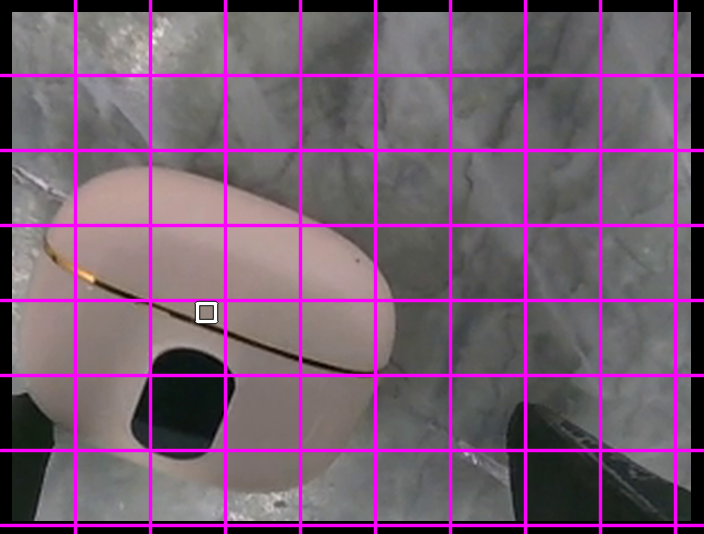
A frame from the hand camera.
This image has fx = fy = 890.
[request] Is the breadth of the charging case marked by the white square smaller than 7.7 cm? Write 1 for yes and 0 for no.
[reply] 1
